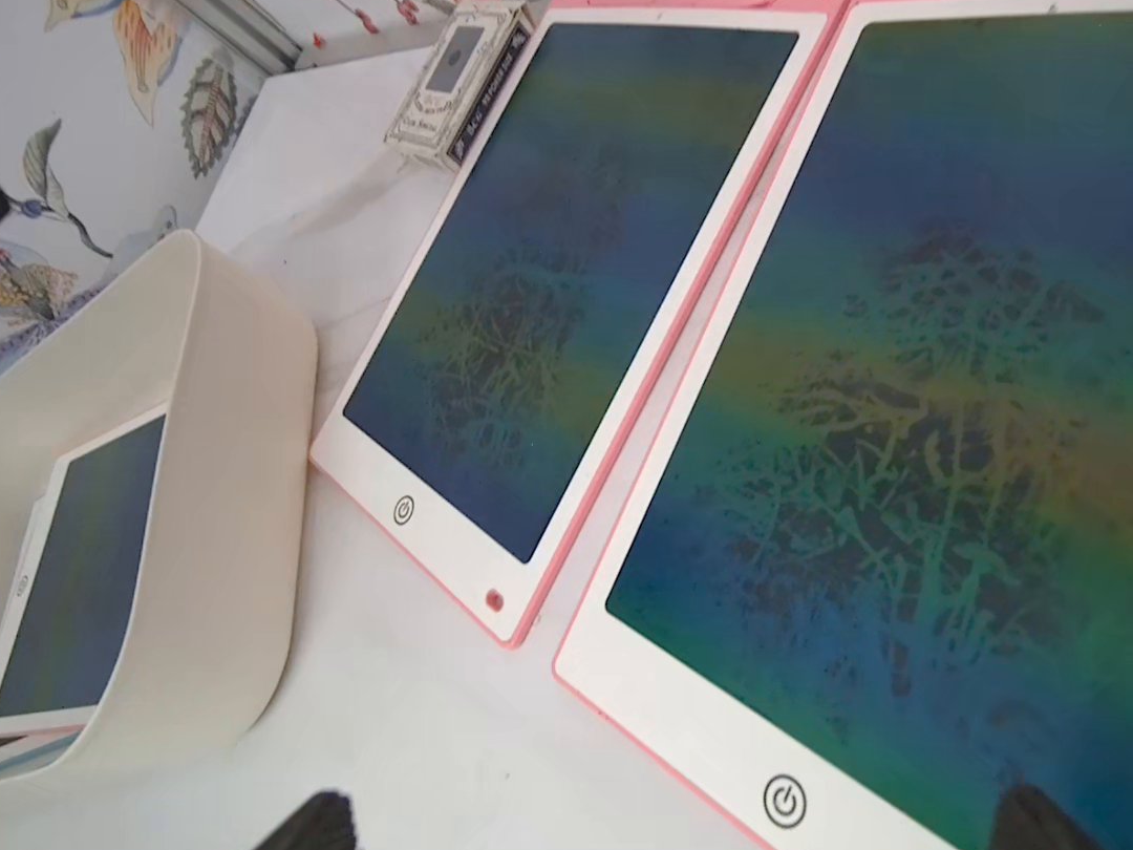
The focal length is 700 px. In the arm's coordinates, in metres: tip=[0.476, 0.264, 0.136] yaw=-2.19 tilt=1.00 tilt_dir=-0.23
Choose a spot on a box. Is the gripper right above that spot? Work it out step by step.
Box: at (230, 452)
Going straight down, the gripper lands at: (891, 824)
Error right in the picture ≈ -0.282 m
Error up in the picture ≈ 0.142 m
Picture right, in the arm's axes = (cos(yaw), sin(yaw)) = (cos(-2.19), sin(-2.19)) = (-0.580, -0.814)
Picture up, in the arm's axes = (-sin(yaw), cos(yaw)) = (0.814, -0.580)
Move = error right × picture right + error up × picture up = -0.282 × (-0.580, -0.814) + 0.142 × (0.814, -0.580) = (0.279, 0.147) m
New position = tip + move = (0.476, 0.264) + (0.279, 0.147) = (0.755, 0.411) m
Length of the move = √(0.279² + 0.147²) = 0.315 m
Lined up (within 0.02 m)? 0.315 ≥ 0.02, so no
